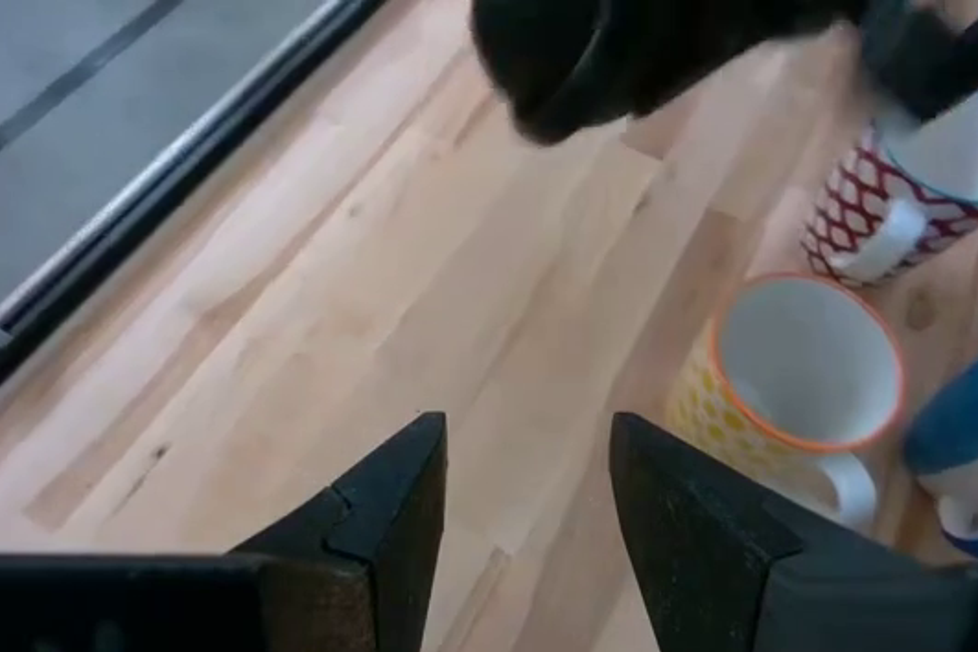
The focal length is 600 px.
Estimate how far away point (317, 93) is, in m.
0.466
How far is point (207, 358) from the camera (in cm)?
37.0
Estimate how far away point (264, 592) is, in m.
0.035
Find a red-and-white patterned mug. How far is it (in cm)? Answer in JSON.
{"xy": [918, 185], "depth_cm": 30.2}
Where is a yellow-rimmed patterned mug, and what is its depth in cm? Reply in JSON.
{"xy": [787, 393], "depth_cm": 33.4}
